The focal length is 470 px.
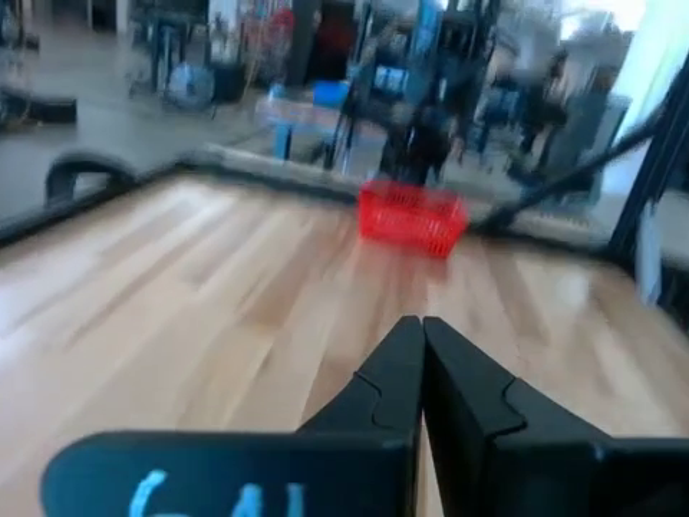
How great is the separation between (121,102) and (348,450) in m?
4.672

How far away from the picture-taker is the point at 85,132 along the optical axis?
10.741 feet

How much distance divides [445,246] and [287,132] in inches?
44.13

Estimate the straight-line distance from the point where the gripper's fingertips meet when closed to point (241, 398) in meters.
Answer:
0.238

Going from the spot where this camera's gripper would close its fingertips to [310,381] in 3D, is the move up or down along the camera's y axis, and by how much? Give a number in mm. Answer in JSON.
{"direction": "down", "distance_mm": 70}

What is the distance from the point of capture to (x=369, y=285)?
487mm

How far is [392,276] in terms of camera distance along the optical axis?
516mm

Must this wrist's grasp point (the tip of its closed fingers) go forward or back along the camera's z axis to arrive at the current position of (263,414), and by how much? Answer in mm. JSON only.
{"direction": "forward", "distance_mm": 199}

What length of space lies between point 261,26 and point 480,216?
3.294 m

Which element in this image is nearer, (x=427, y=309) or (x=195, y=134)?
(x=427, y=309)

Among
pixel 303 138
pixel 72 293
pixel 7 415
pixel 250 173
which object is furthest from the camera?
pixel 303 138

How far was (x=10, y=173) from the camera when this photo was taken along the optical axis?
2517 mm

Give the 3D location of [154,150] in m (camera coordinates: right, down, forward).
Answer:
(-1.244, -0.713, 3.176)

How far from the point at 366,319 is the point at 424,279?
120mm

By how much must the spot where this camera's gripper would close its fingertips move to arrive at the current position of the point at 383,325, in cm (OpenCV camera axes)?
(1.7, 4.1, 31.4)

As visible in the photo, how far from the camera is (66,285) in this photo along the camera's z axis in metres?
0.406

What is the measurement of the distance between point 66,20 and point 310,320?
496.5 centimetres

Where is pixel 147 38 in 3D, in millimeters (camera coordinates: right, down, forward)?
(-1599, -1796, 3931)

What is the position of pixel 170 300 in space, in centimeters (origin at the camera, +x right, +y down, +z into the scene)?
(-14.7, 3.6, 40.9)

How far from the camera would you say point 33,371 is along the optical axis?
1.030ft

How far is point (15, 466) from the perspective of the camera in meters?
0.253

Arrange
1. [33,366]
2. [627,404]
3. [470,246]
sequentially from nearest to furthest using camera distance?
[33,366], [627,404], [470,246]

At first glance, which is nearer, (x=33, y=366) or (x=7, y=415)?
(x=7, y=415)

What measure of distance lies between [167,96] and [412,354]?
14.412 feet

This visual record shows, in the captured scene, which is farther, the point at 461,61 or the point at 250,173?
the point at 250,173

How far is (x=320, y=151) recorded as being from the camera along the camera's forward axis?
1.582 m

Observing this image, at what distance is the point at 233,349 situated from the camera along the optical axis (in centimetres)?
36.3
